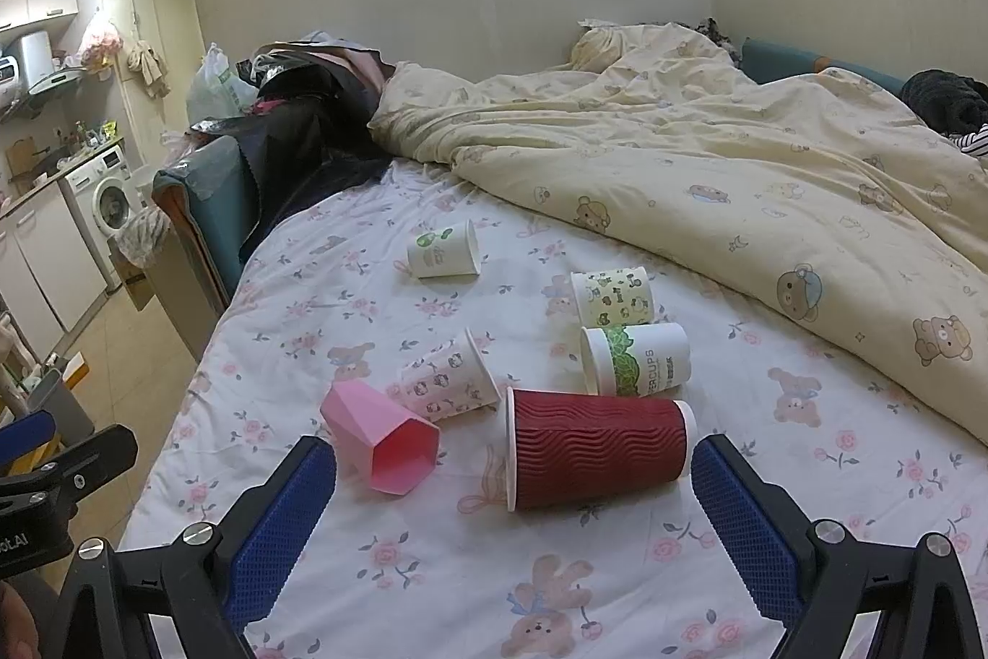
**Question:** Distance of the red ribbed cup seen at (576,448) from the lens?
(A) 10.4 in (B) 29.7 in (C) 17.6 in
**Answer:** (A)

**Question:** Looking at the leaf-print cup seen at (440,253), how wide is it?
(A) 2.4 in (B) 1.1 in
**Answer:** (A)

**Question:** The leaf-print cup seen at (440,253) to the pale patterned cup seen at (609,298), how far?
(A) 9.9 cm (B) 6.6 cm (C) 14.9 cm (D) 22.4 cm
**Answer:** (D)

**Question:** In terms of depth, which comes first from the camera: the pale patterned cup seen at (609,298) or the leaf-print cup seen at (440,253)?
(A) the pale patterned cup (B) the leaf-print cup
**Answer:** (A)

